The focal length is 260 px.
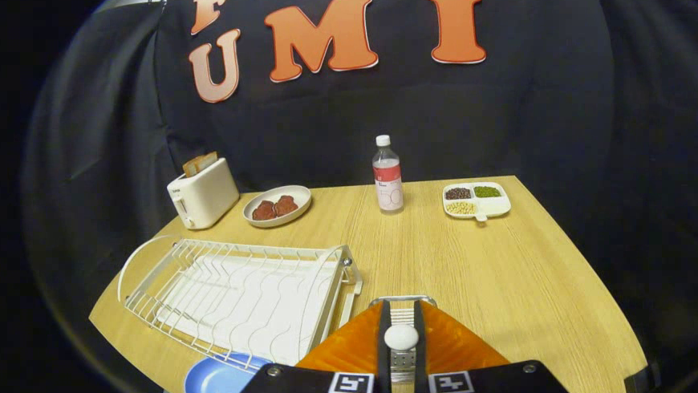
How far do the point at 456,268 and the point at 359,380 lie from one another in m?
0.348

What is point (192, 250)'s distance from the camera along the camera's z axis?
0.499m

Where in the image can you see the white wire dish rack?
(240, 292)

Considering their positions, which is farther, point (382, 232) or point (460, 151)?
point (460, 151)

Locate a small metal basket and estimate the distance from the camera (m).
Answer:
(402, 299), 0.334 m

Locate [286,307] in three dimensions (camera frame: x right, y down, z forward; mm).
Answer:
(-102, 190, 360)

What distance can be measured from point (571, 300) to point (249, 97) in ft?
3.236

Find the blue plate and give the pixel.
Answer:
(219,383)

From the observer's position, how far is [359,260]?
1.429ft

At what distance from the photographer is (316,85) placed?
2.272 feet

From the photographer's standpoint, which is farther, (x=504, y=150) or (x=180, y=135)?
(x=180, y=135)

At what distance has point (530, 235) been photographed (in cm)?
38.4

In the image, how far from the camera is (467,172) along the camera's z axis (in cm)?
70.1

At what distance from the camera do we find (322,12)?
0.570 meters

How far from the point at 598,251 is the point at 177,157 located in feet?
5.749

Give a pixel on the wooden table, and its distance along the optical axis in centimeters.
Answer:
(505, 276), 32.2 centimeters

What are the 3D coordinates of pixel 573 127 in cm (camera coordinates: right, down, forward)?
(62.7, -23.8, 52.4)

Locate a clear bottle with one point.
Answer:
(387, 174)

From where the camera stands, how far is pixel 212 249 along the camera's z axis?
53.3 cm

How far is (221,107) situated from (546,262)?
1.039 metres

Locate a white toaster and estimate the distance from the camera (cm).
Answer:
(202,193), 62.9 cm

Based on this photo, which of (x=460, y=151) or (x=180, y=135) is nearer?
(x=460, y=151)

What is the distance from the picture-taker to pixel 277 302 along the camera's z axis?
1.212 feet
